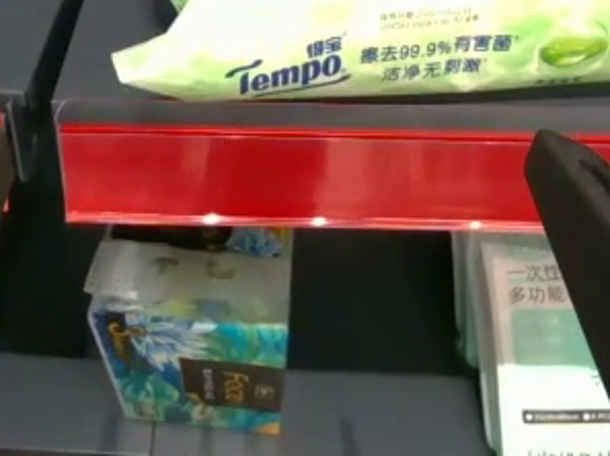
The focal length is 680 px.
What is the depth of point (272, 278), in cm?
45.5
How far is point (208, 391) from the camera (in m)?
0.522
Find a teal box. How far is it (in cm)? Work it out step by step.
Location: (189, 307)
Opposite edges: (94, 334), (287, 337)
Apparent span = sqrt((287 - 94)^2 + (337 - 334)^2) = 193 px
Physical span ≈ 13.4 cm
Distance = focal length * physical span / apparent span = 680 * 13.4 / 193 = 47.2 cm
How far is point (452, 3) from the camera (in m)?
0.213
